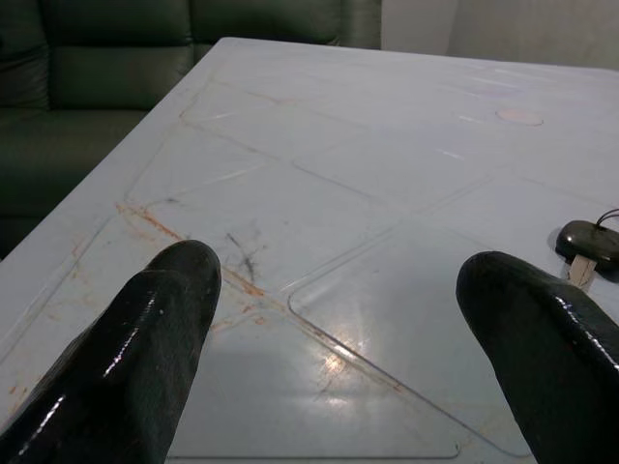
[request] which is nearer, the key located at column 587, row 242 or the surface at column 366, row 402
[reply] The surface at column 366, row 402
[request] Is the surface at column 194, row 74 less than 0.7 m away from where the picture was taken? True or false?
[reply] True
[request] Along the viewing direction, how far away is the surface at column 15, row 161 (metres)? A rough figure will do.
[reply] 0.94 m
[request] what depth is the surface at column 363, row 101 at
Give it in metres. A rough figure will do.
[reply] 0.46 m
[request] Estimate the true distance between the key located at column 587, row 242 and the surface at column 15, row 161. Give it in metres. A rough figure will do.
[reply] 1.14 m
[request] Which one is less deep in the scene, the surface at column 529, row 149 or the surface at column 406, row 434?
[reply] The surface at column 406, row 434
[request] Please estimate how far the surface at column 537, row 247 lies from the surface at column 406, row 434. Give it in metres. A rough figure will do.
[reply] 0.15 m
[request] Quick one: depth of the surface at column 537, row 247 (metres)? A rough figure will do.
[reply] 0.23 m
